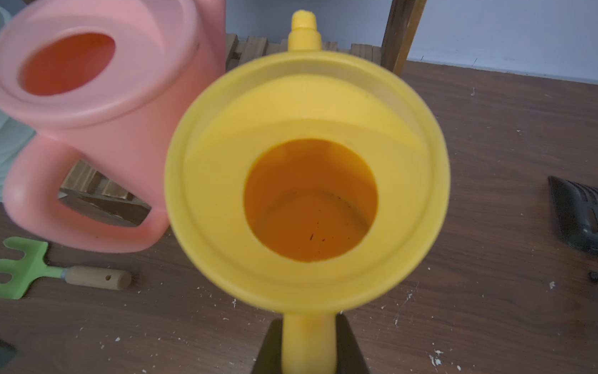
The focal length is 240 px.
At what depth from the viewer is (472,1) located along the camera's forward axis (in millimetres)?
390

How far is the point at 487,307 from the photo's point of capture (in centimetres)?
29.1

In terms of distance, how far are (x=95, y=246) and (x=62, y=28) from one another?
0.104 m

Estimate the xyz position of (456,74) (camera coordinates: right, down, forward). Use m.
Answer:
(0.290, -0.193, 0.443)

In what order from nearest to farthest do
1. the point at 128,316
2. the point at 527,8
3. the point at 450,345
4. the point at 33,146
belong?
the point at 33,146 → the point at 450,345 → the point at 128,316 → the point at 527,8

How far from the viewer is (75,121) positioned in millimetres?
101

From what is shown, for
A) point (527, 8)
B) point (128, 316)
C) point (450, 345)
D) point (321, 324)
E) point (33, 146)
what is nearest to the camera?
point (321, 324)

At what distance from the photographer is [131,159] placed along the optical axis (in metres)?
0.126

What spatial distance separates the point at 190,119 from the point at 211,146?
0.010m

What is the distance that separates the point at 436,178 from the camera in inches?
2.75

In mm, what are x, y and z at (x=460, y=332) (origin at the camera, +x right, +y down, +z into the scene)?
(195, 164, 282)

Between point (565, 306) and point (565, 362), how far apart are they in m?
0.060

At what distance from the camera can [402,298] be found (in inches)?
11.87

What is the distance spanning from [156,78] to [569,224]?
1.543 feet

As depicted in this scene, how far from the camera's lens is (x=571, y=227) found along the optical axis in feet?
0.997

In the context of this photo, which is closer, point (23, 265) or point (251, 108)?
point (251, 108)

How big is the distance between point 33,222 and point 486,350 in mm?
410

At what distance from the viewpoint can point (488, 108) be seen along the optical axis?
0.411 metres

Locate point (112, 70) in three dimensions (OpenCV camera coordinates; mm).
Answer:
(-83, -48, 109)

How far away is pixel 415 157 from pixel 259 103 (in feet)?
0.175

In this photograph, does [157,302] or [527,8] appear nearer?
[157,302]

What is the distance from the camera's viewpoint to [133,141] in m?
0.118

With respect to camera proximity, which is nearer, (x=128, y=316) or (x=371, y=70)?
(x=371, y=70)
